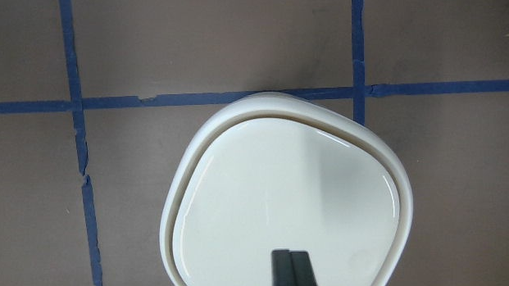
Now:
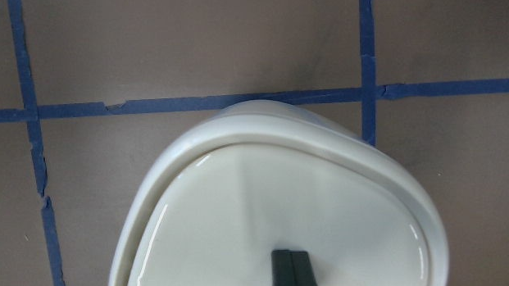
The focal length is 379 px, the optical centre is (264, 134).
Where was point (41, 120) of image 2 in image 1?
[85, 111]
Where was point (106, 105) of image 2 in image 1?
[140, 98]
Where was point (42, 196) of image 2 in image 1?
[83, 174]
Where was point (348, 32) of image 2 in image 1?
[343, 41]
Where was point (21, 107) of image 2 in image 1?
[68, 99]
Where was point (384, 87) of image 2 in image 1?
[372, 86]
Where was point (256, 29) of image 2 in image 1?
[266, 37]
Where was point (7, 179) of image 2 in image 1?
[54, 160]
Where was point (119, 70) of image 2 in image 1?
[151, 69]
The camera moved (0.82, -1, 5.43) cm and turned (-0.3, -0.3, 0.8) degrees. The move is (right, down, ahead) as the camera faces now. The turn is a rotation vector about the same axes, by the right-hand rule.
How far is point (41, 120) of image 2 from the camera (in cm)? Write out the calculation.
Same point in image 1: (85, 111)
Lens distortion: small
Corrected for the turn = (85, 111) rotated by (0.3, 0.3, -0.8) degrees = (87, 112)
Disparity in x = 87 − 41 = 46 px
Pixels from centre = 87 − 264 = -177 px
Depth = (focal length × move right − pixels from centre × move ahead) ÷ disparity = (379 × 0.82 − (-177) × 5.43) ÷ 46 = (310.78 − (-961.11)) ÷ 46 = 1271.89 ÷ 46 = 27.6 cm
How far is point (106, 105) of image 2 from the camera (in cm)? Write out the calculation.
Same point in image 1: (140, 98)
Lens distortion: small
Corrected for the turn = (140, 98) rotated by (0.3, 0.3, -0.8) degrees = (142, 98)
Disparity in x = 142 − 106 = 36 px
Pixels from centre = 142 − 264 = -122 px
Depth = (focal length × move right − pixels from centre × move ahead) ÷ disparity = (379 × 0.82 − (-122) × 5.43) ÷ 36 = (310.78 − (-662.46)) ÷ 36 = 973.24 ÷ 36 = 27.0 cm
